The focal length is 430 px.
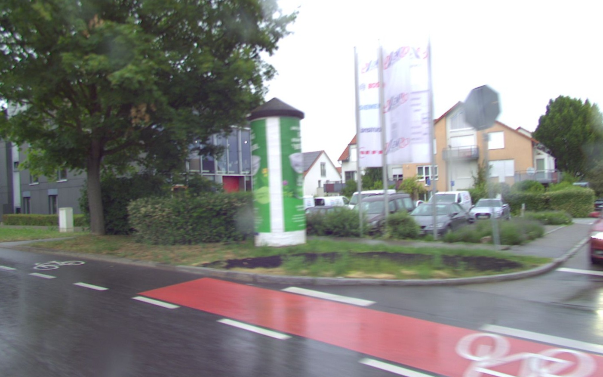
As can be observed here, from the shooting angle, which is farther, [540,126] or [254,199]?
[540,126]

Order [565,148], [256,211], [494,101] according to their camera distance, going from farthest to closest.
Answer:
[565,148] > [256,211] > [494,101]

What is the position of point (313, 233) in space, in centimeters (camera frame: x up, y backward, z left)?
(-103, -1023, -28)

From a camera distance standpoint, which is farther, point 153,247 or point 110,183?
point 110,183

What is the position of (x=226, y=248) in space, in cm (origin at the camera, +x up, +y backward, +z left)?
(-139, -1025, 180)

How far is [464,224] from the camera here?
46.9 ft

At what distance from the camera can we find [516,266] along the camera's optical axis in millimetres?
7617

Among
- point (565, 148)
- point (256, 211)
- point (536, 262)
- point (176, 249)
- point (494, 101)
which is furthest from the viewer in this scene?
point (565, 148)

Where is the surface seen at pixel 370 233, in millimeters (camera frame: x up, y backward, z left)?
(-1456, -14124, -2273)

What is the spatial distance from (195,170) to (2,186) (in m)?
29.8

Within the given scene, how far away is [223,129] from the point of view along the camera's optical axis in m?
12.8

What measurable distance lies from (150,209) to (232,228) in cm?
217

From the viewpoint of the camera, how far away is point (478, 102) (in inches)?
363

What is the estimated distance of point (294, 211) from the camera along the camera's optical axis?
978 centimetres

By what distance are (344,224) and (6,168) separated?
100 feet

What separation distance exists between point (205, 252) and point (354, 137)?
7495mm

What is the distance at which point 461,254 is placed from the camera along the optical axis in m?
8.47

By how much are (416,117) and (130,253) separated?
9.38 meters

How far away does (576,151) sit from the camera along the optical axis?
5156 cm

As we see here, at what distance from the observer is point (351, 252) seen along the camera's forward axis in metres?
8.45

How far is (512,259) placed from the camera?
8.08 m

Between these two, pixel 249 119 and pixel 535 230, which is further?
pixel 535 230

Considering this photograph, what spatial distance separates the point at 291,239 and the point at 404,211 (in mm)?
5906
